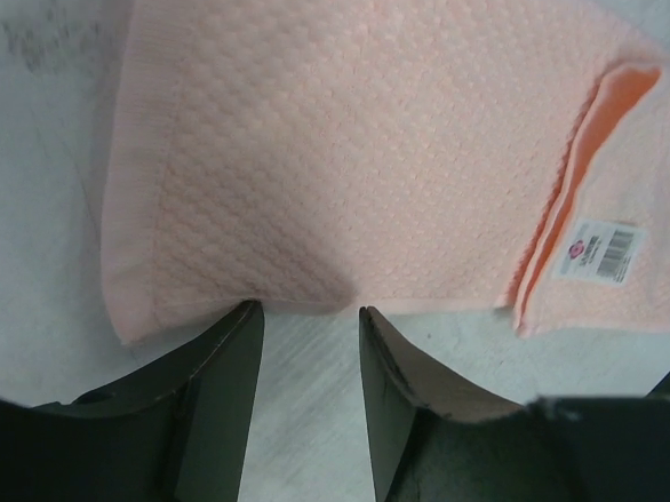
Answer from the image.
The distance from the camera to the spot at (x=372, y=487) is 23 cm.
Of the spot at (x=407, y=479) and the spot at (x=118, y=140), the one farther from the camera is the spot at (x=118, y=140).
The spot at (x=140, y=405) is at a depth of 6 cm.
